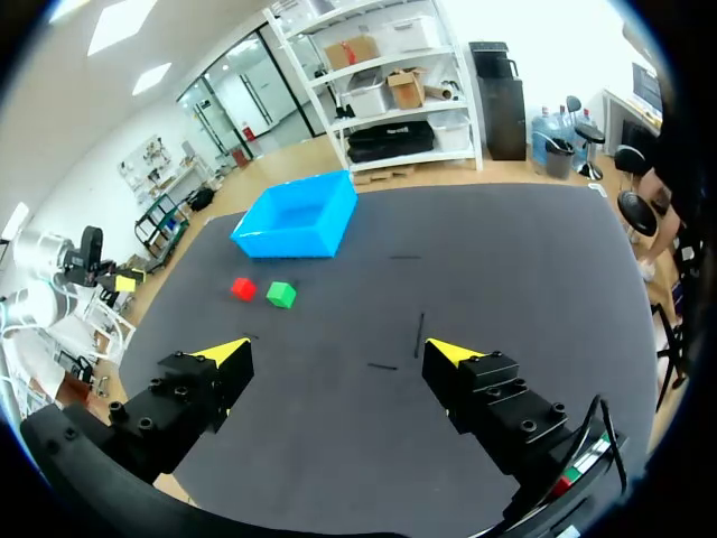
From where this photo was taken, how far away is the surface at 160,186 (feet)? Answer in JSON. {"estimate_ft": 10.5}
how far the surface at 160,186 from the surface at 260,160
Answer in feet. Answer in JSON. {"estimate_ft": 6.5}
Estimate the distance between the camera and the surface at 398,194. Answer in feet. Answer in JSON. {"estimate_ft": 1.5}
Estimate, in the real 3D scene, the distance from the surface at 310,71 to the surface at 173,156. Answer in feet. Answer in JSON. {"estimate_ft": 9.7}
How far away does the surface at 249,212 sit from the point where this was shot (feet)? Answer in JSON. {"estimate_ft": 1.6}
